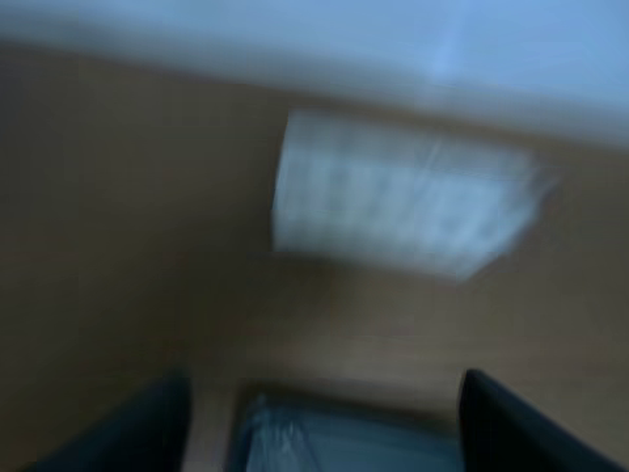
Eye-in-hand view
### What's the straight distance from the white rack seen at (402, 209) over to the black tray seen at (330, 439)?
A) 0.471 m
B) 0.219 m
B) 0.219 m

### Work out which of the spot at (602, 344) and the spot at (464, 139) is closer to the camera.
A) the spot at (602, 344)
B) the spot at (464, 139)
A) the spot at (602, 344)

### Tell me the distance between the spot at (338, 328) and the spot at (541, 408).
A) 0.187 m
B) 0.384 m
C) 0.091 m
A) 0.187 m

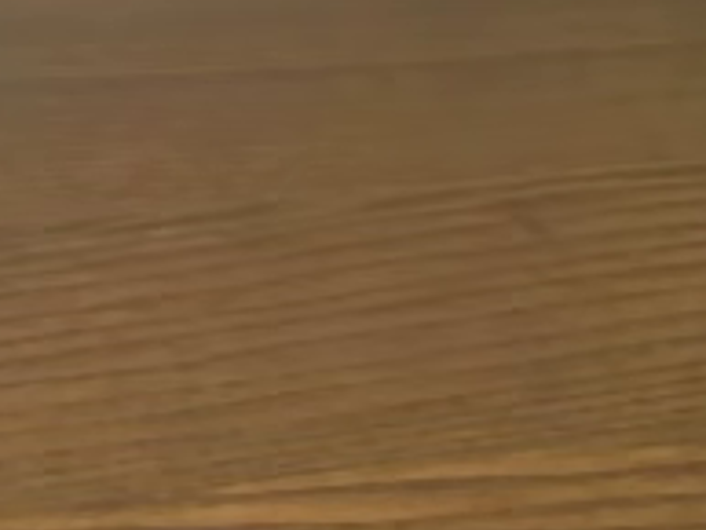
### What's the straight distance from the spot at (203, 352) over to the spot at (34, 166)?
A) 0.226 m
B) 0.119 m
B) 0.119 m

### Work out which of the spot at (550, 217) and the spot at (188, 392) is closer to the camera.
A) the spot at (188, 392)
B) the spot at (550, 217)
A) the spot at (188, 392)

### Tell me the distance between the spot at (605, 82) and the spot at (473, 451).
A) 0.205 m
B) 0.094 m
A) 0.205 m

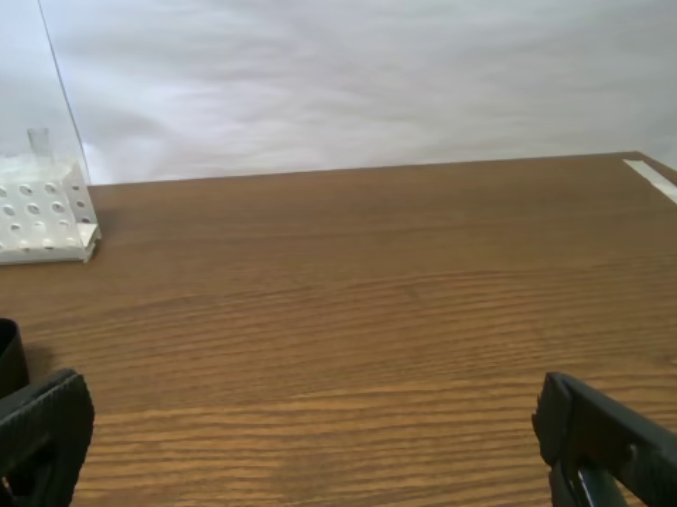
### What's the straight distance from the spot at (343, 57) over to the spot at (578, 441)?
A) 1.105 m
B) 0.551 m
B) 0.551 m

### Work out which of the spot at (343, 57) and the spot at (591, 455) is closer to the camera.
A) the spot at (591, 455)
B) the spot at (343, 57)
A) the spot at (591, 455)

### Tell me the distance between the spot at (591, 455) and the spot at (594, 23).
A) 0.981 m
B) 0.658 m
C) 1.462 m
B) 0.658 m

